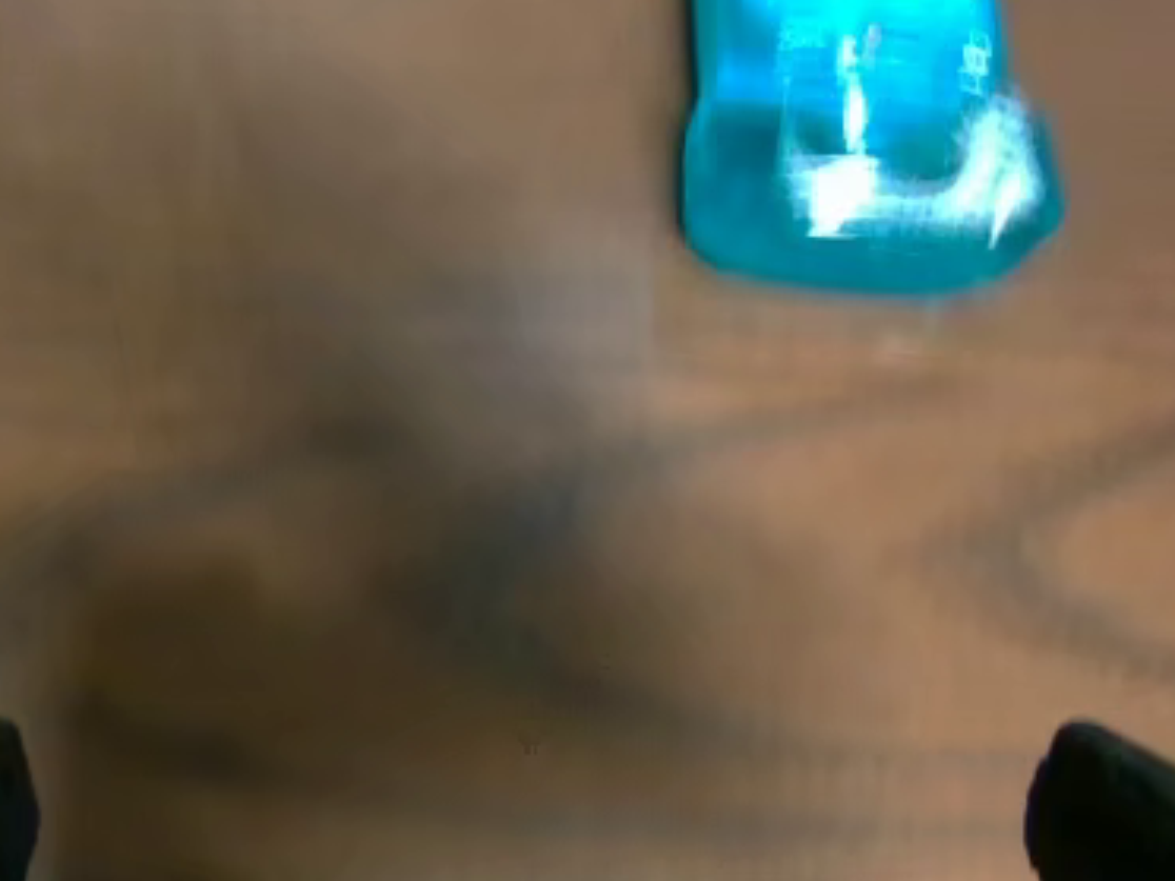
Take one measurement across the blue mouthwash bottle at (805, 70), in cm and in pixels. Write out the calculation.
Actual size ≈ 6.6 cm
Opposite edges: (688, 72), (1004, 68)
Apparent size = √((1004 - 688)² + (72 - 68)²) = 316 px
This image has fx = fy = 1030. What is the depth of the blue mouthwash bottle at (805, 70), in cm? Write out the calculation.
Depth = focal length × actual size / apparent size = 1030 × 6.6 / 316 = 21.5 cm
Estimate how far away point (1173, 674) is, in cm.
20.3
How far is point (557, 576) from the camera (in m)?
0.195
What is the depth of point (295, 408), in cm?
20.0
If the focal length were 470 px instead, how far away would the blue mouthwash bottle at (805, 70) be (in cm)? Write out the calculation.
Depth = focal length × actual size / apparent size = 470 × 6.6 / 316 = 9.8 cm
